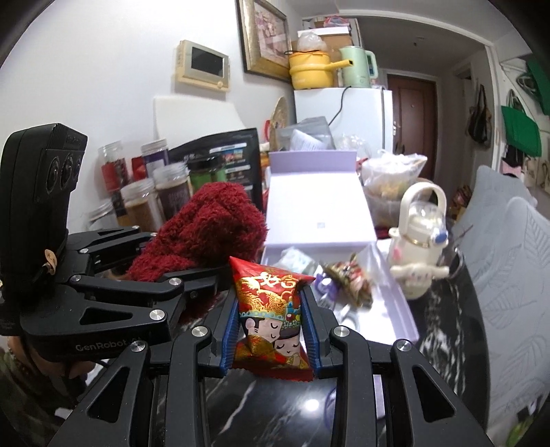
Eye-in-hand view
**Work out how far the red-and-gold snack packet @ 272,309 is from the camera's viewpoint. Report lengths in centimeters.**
9.6

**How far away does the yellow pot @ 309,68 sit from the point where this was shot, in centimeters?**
78.4

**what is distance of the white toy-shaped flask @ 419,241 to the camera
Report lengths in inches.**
10.0

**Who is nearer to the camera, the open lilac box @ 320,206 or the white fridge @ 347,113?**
open lilac box

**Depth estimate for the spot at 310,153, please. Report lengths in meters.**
0.489

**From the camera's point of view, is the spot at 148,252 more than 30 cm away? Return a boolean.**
False

